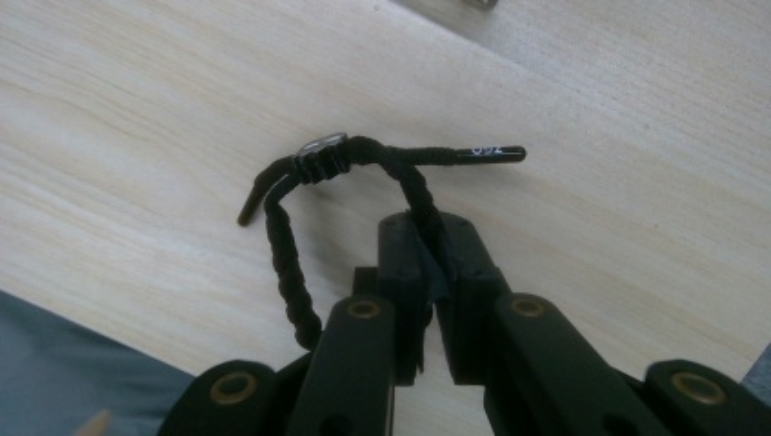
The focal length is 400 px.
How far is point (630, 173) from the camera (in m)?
0.120
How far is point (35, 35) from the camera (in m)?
0.122
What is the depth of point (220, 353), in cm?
14.2
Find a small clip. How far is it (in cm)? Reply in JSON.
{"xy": [322, 160], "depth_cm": 9.6}
